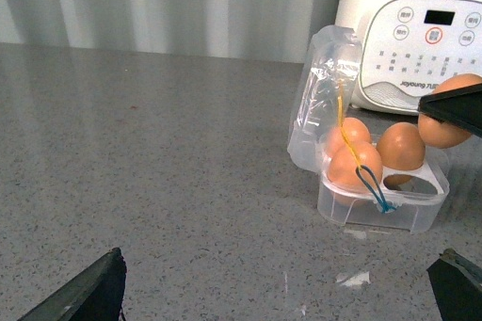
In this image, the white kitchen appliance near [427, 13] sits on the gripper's right.
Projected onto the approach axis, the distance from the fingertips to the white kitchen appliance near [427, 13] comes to 388 mm.
